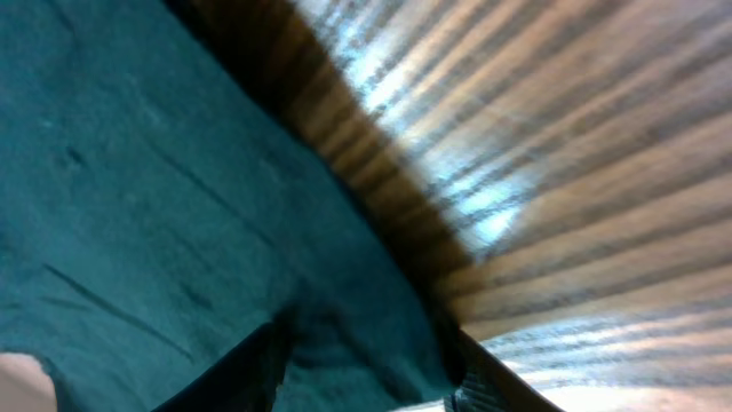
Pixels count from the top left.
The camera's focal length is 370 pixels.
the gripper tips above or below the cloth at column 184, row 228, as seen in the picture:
Below
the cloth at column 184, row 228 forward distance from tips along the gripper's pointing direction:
0.5 inches
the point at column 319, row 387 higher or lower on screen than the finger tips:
Lower
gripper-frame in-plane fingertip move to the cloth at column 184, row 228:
Left by 1.8 inches; up by 1.0 inches
